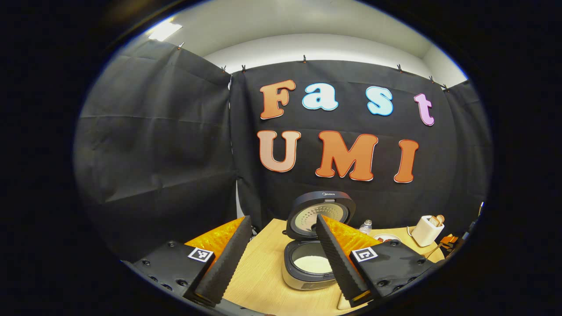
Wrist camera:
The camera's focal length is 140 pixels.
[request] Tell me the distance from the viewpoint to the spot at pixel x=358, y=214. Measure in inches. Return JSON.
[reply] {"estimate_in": 29.7}
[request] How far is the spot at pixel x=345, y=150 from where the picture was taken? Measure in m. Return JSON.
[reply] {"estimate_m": 0.762}
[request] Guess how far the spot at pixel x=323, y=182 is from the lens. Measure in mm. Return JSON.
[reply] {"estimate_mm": 836}
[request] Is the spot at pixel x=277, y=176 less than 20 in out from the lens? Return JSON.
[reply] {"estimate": false}
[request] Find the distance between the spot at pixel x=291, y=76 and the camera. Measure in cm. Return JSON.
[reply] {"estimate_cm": 85.1}
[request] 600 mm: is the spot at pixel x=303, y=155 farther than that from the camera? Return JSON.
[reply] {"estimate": true}
